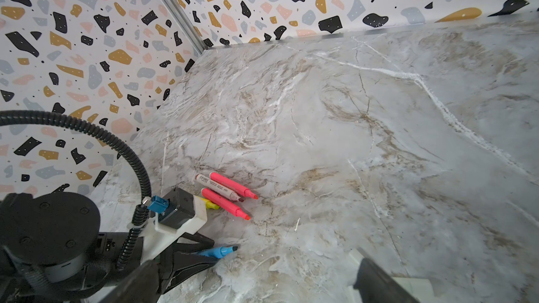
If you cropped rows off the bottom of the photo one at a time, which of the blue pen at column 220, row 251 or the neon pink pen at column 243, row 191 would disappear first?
The blue pen.
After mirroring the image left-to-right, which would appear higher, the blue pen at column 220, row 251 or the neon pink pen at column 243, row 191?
The neon pink pen.
